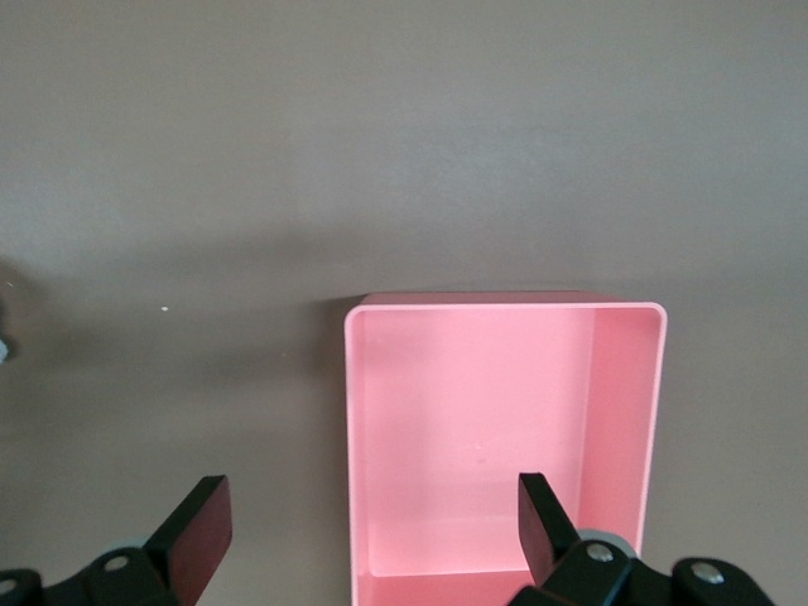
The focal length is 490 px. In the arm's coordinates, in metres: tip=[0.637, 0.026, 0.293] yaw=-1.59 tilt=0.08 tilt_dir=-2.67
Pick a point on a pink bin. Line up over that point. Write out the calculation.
Pink bin: at (477, 388)
Spot straight below the gripper: (380, 311)
Gap right in the picture ≈ 0.093 m
Gap up in the picture ≈ -0.078 m
Picture right, in the arm's axes = (cos(yaw), sin(yaw)) = (cos(-1.59), sin(-1.59)) = (-0.019, -1.000)
Picture up, in the arm's axes = (-sin(yaw), cos(yaw)) = (1.000, -0.019)
Move = gap right · picture right + gap up · picture up = 0.093 · (-0.019, -1.000) + (-0.078) · (1.000, -0.019) = (-0.080, -0.092) m
Target = tip + move = (0.637, 0.026) + (-0.080, -0.092) = (0.557, -0.066) m
Distance to move = √((-0.080)² + (-0.092)²) = 0.122 m
Already lined up (within 0.02 m)? 0.122 ≥ 0.02, so no
